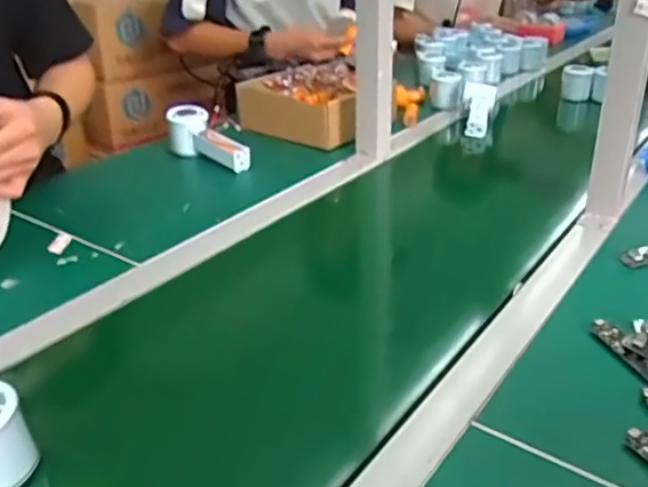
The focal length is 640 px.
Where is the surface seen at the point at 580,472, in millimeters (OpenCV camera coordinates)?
(178, 159, 434)

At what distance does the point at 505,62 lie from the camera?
136.0 cm

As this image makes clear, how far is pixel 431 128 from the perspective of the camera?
110.9 centimetres

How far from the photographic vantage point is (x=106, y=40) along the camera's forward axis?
4.886 ft

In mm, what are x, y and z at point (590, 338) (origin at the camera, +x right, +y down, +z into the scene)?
(239, 85, 553)

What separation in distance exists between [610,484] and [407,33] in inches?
59.37

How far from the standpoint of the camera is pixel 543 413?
1.556 ft

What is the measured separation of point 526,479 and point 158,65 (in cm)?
132.6

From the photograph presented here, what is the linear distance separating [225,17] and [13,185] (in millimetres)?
738

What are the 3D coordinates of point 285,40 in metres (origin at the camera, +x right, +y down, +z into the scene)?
(-0.071, -0.393, 1.243)

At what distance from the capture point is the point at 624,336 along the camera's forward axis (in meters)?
0.54

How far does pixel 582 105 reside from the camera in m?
1.21

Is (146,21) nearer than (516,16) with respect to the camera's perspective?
Yes

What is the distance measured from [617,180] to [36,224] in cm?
78.9

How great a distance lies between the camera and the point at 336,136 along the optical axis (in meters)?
0.98

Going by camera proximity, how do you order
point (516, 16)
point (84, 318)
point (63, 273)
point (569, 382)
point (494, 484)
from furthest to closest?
point (516, 16) → point (63, 273) → point (84, 318) → point (569, 382) → point (494, 484)

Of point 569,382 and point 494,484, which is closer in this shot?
point 494,484

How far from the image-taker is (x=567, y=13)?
6.551 feet

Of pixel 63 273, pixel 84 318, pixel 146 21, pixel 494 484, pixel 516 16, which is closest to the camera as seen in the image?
pixel 494 484

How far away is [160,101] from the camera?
5.216ft

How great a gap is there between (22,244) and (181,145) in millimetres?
287

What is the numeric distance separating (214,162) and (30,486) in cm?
54.0

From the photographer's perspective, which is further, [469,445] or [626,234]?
[626,234]
